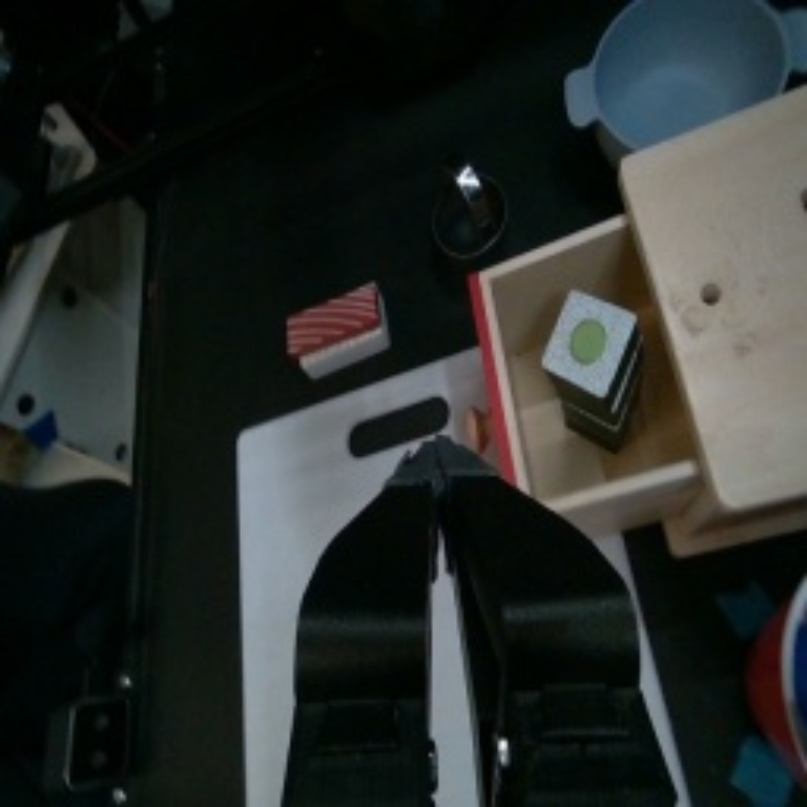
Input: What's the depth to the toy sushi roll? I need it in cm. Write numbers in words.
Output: twenty-six centimetres
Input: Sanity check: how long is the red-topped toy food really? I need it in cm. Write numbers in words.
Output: eight centimetres
